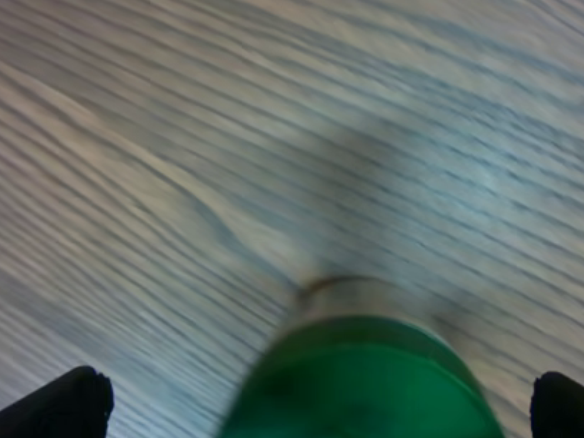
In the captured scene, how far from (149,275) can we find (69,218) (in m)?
0.039

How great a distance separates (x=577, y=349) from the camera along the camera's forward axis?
0.537ft

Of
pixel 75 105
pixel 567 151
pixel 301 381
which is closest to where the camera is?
pixel 301 381

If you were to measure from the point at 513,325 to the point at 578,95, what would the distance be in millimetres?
89

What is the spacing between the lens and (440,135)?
0.555 feet

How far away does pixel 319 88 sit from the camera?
17.5 cm

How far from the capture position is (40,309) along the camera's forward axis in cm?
19.3

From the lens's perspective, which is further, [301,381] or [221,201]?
[221,201]

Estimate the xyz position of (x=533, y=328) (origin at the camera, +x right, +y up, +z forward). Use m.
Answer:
(0.090, -0.041, 0.166)

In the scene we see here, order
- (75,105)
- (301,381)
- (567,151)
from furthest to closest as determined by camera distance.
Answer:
(75,105) → (567,151) → (301,381)

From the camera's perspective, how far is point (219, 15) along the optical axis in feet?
0.589

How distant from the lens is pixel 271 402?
94 mm

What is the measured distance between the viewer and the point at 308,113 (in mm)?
176

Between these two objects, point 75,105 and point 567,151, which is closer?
point 567,151

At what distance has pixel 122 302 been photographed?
0.616 feet

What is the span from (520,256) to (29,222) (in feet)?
0.627

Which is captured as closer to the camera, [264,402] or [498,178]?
[264,402]

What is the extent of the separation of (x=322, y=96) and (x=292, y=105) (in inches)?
0.46

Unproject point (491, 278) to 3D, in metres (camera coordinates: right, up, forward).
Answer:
(0.075, -0.022, 0.168)

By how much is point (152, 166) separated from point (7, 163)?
59 millimetres

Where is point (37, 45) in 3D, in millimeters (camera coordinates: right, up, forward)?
(-99, 68, 190)

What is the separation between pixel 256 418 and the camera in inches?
3.70

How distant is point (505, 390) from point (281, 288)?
0.093 m
